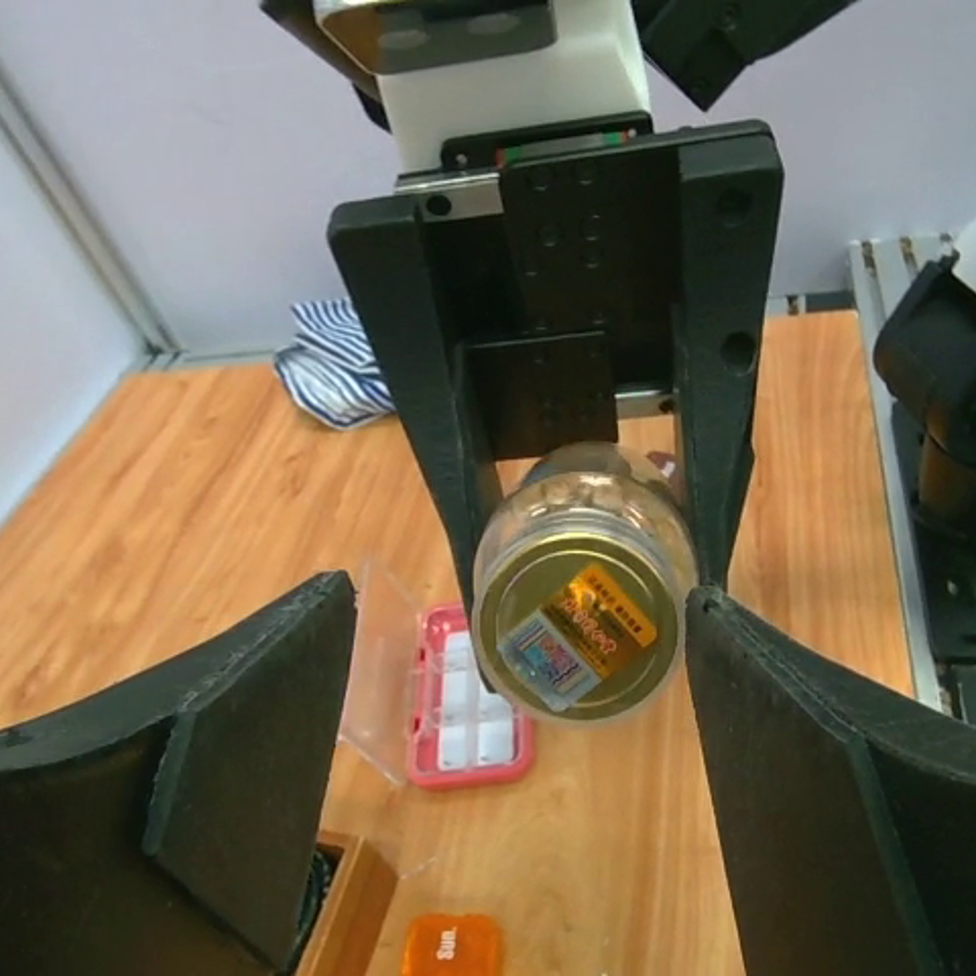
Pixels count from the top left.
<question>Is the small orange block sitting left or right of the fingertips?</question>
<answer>left</answer>
